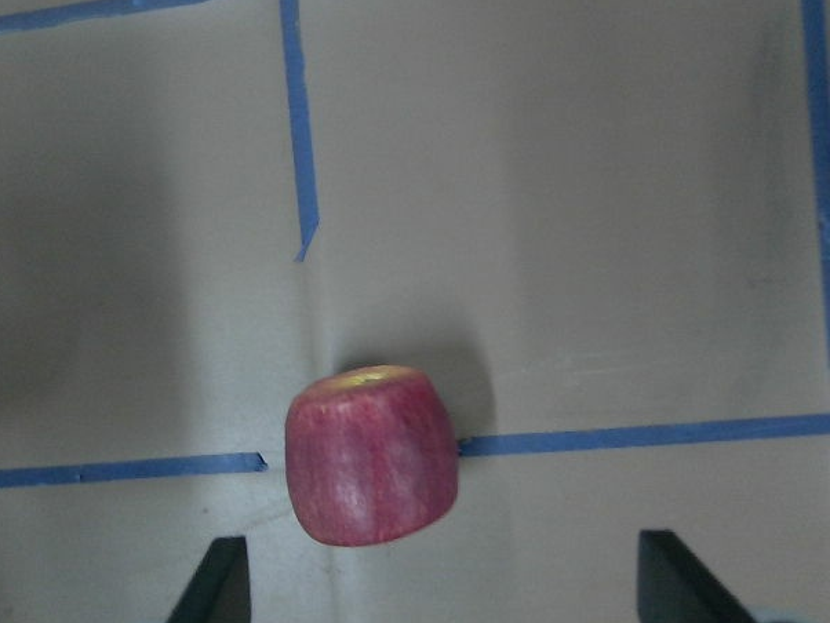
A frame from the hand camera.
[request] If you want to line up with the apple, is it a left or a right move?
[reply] Confirmed: left.
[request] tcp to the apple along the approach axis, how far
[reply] 3.9 in in the pointing direction.
